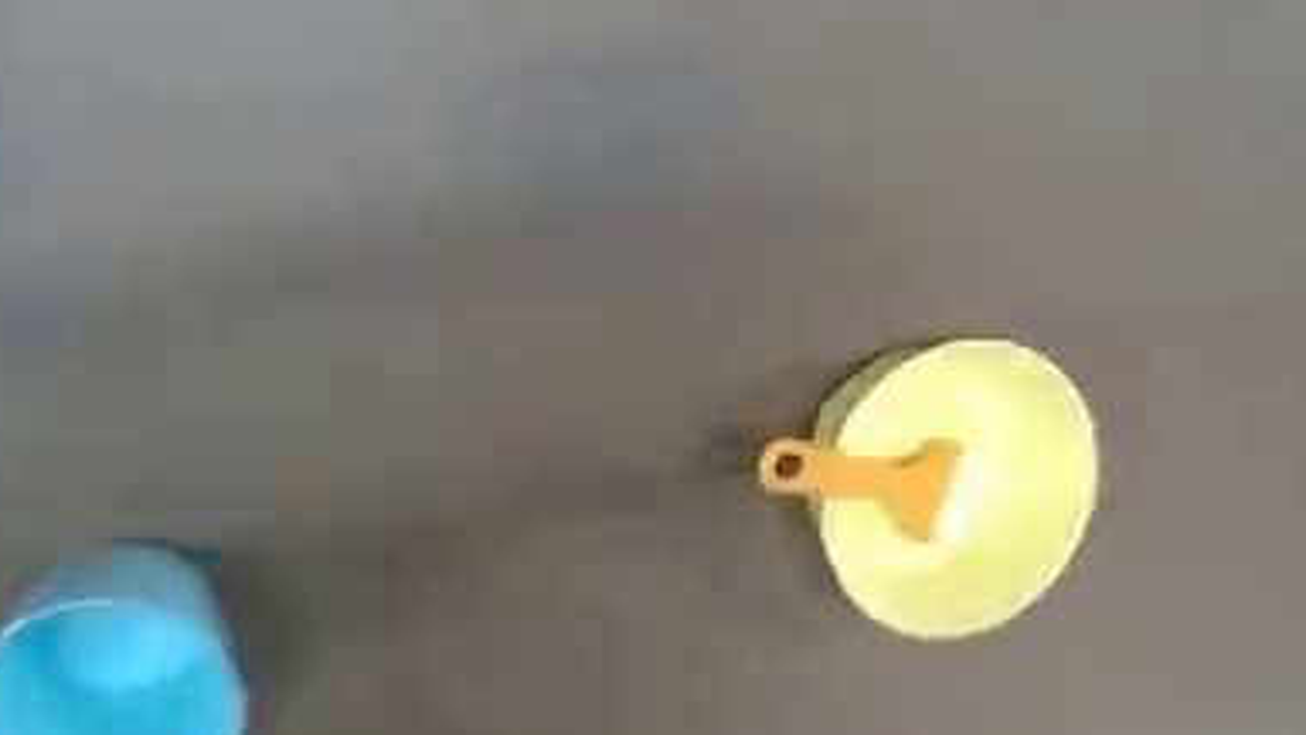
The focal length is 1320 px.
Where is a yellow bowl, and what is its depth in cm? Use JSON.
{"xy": [988, 396], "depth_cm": 53.9}
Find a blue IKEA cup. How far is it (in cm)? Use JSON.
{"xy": [103, 709], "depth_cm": 44.6}
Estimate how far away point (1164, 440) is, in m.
0.582
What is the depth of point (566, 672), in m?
0.514
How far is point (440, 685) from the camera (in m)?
0.499
